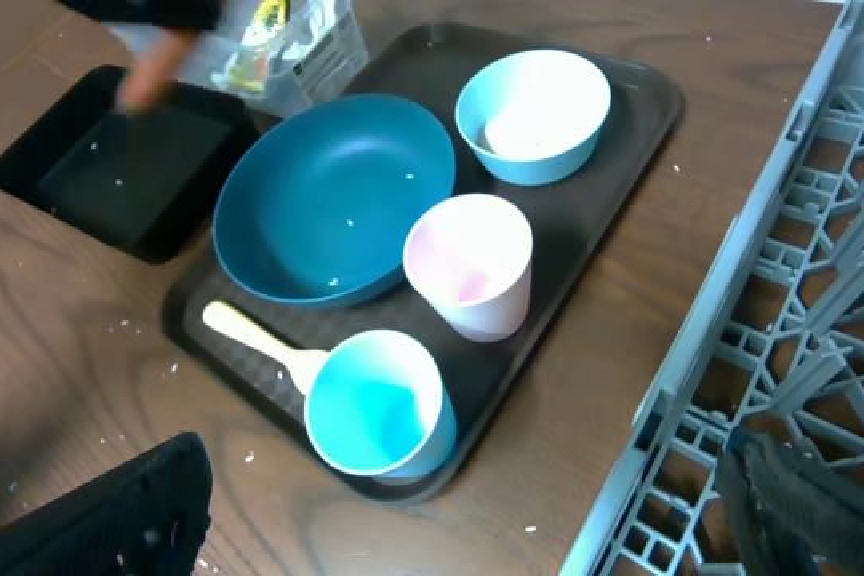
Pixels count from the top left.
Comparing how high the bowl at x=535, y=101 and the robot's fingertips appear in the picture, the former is higher.
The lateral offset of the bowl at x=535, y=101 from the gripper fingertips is 66 mm to the right.
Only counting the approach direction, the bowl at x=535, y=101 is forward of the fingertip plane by 398 mm.
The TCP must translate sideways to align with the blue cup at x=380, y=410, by 49 mm to the left.
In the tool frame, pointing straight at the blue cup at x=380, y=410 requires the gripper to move down.
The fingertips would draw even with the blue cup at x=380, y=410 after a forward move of 198 mm.
